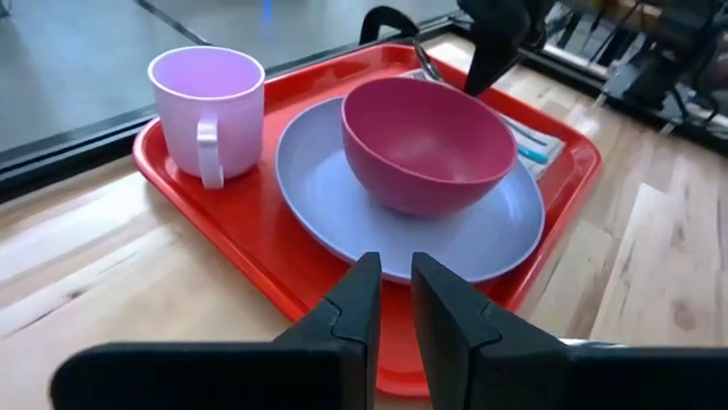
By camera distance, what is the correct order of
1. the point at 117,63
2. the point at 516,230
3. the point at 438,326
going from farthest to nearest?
the point at 117,63 → the point at 516,230 → the point at 438,326

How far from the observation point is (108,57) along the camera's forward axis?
2142 mm

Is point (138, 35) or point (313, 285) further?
point (138, 35)

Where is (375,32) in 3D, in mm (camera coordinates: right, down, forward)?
(17, -322, 673)

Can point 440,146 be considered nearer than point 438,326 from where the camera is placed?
No

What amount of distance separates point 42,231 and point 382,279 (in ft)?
0.849

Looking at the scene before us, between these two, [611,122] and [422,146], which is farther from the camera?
[611,122]

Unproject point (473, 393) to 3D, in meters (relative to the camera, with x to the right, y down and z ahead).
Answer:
(0.018, 0.031, 0.061)

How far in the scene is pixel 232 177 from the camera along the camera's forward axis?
0.333 meters

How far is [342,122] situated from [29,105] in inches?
85.29

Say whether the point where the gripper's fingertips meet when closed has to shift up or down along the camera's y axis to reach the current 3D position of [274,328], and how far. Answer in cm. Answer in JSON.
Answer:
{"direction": "down", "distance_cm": 6.4}

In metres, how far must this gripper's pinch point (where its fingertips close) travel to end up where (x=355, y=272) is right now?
0.023

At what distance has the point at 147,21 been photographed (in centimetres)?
255.1

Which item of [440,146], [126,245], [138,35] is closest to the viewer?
[126,245]

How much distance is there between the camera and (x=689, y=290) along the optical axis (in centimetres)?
34.9

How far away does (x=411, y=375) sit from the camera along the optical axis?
0.793 ft

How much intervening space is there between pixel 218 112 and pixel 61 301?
16.4 cm

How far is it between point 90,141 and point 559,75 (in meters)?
0.716

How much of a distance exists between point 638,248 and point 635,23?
4.827 feet

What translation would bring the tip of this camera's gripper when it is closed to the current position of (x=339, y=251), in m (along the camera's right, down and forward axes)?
(-0.029, 0.012, 0.154)

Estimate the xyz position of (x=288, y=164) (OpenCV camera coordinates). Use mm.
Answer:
(-72, -40, 339)

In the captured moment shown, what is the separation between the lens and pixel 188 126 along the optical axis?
281 millimetres

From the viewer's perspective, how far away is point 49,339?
0.727ft

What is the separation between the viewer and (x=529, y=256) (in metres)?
0.323

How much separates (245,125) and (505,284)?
0.820 ft

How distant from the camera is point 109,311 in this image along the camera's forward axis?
24.0cm

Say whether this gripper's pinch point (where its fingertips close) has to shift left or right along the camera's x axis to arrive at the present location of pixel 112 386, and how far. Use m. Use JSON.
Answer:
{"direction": "left", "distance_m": 0.034}
